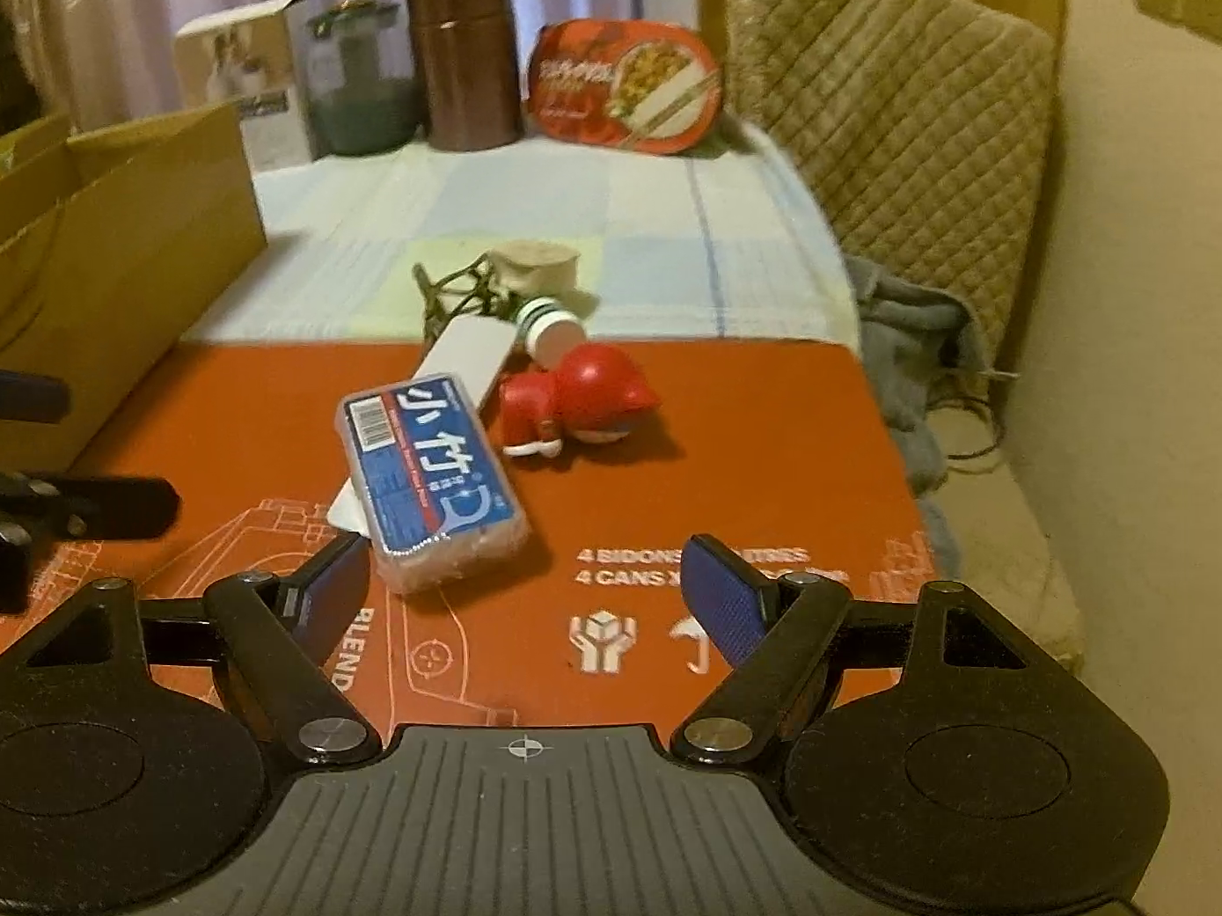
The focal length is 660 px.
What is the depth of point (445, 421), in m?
0.264
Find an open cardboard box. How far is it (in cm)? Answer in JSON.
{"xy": [87, 254], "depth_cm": 31.7}
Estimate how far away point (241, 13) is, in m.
0.582
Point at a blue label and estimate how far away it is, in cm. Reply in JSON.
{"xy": [435, 483], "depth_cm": 24.3}
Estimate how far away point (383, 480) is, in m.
0.243
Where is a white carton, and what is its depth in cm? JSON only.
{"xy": [245, 69], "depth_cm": 59.6}
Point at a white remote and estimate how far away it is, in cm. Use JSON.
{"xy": [470, 351], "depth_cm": 34.2}
